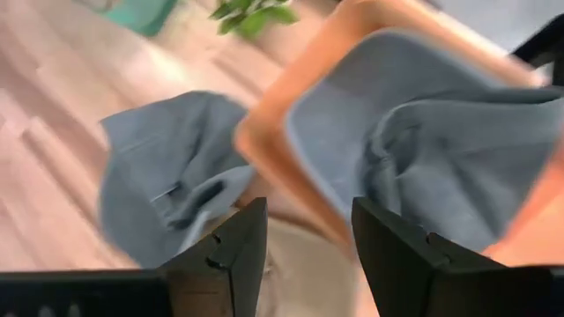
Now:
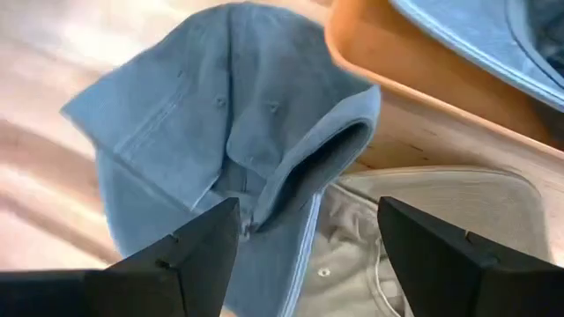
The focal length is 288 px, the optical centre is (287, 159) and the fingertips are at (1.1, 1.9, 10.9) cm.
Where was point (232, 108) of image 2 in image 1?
[195, 151]
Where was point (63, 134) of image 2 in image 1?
[96, 132]
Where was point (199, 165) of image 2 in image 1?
[163, 176]
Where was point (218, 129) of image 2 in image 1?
[182, 160]
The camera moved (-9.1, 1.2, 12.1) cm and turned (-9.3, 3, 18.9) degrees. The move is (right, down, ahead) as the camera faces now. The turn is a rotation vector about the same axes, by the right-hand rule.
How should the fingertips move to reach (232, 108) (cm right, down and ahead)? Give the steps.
In image 1: (195, 151)
Lens distortion: small
With the camera's turn undone = (195, 151) rotated by (9.3, -3, -18.9) degrees = (172, 138)
Shift in x = 172 - 232 = -60 px
Pixels from centre = 172 - 287 = -115 px
Depth = (focal length * move right - pixels from centre * move ahead) / shift = (288 * (-9.1) - (-115) * 12.1) / (-60) = (-2620.8 - (-1391.5)) / (-60) = -1229.3 / (-60) = 20.5 cm
Right of the camera = (x - centre x) * depth / focal length = (232 - 287) * 20.5 / 288 = -3.9 cm
Down from the camera = (y - centre y) * depth / focal length = (108 - 159) * 20.5 / 288 = -3.6 cm
From the fingertips = (right, down, depth) - fingertips = (-3.9, -3.6, 20.5) - (1.1, 1.9, 10.9) = (-5.0, -5.5, 9.6) cm
Is that point where the fingertips would close? no
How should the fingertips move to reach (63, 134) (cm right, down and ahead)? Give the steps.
In image 1: (96, 132)
Lens distortion: small, but the parallax is too slight for a reliable depth
Depth ~ 25.2 cm
Right of the camera ~ -20.0 cm
Down from the camera ~ -2.2 cm
From the fingertips = (right, down, depth) - fingertips = (-20.0, -2.2, 25.2) - (1.1, 1.9, 10.9) = (-21.1, -4.1, 14.3) cm
Is that point where the fingertips would close? no
